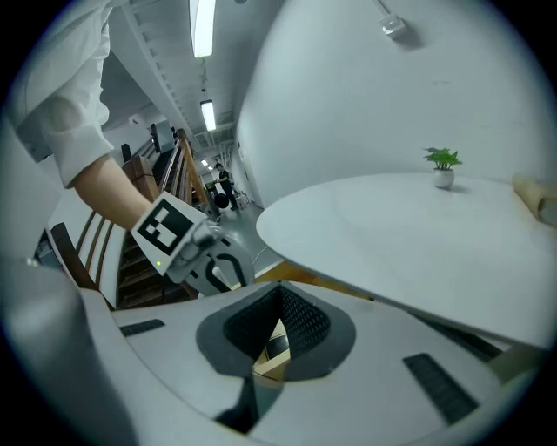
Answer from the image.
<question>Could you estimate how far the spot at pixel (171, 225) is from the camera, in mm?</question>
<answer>Looks like 133 mm.</answer>
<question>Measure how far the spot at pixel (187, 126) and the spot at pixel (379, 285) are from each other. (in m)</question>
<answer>My estimate is 3.996 m.</answer>
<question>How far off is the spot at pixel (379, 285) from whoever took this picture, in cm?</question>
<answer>The camera is 9.3 cm from the spot at pixel (379, 285).</answer>
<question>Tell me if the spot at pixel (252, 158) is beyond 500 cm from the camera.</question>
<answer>nope</answer>
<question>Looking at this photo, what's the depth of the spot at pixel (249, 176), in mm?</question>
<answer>That's 3629 mm.</answer>
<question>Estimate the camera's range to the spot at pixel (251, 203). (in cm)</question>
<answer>It's 471.1 cm away.</answer>
